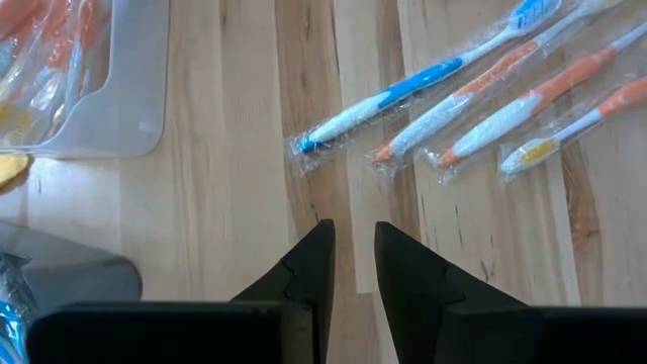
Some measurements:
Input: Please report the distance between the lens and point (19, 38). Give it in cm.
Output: The depth is 21 cm.
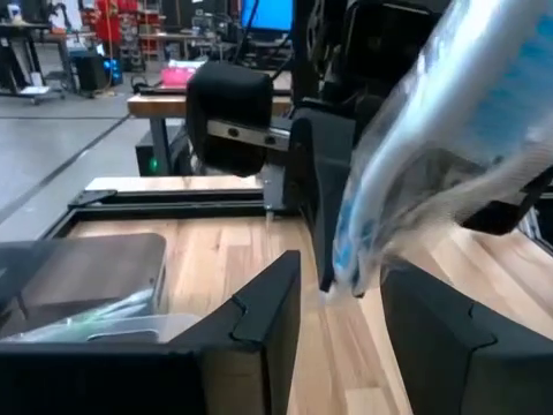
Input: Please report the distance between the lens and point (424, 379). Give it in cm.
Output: The depth is 7 cm.
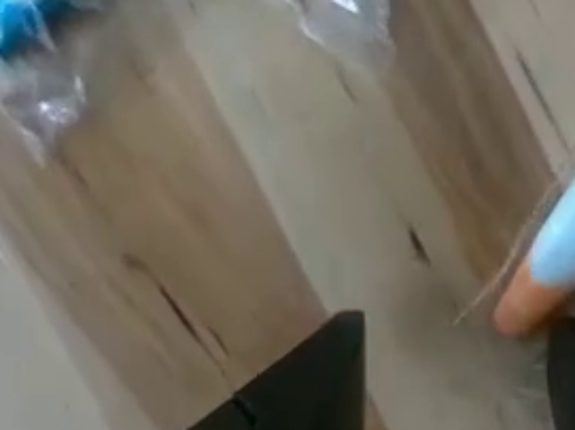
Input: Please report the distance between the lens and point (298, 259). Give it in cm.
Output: The depth is 11 cm.
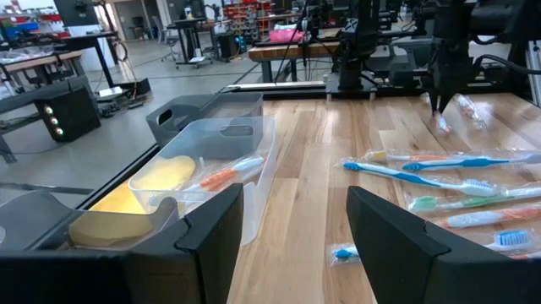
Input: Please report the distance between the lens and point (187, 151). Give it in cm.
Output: The depth is 46 cm.
